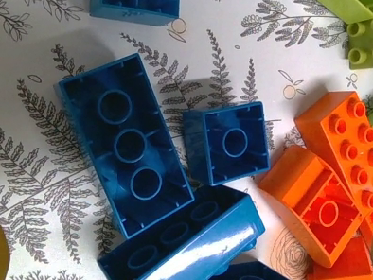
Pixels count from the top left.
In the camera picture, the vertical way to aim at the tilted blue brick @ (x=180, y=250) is down.
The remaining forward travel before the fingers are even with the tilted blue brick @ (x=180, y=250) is 3.1cm.
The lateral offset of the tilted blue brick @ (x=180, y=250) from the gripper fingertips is 0.3cm left.
